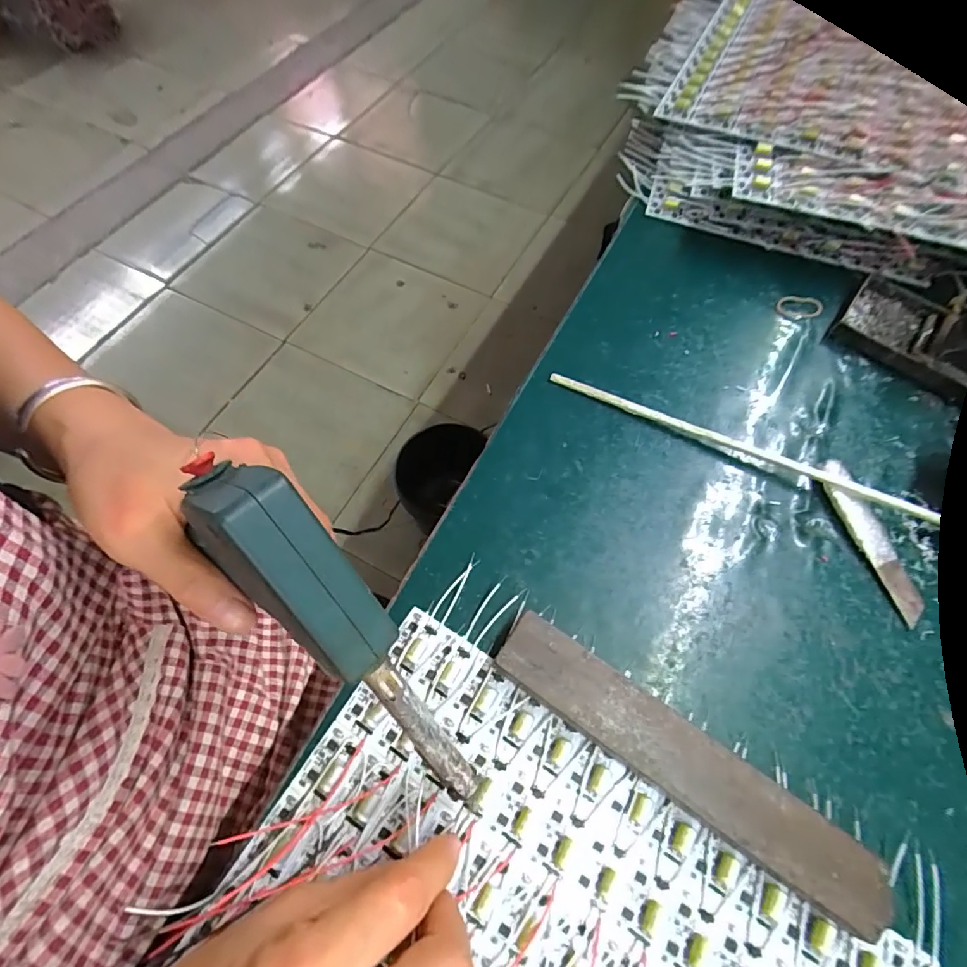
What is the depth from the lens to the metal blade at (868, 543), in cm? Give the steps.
Edge pixels: (824, 463), (920, 617)
True size across the view ≈ 11.1 cm
Size in pixels = √((920 - 824)² + (617 - 463)²) = 181 px
Focal length ≈ 480 px
Distance from the camera = focal length · true size / size in pixels = 480 · 11.1 / 181 = 29.4 cm
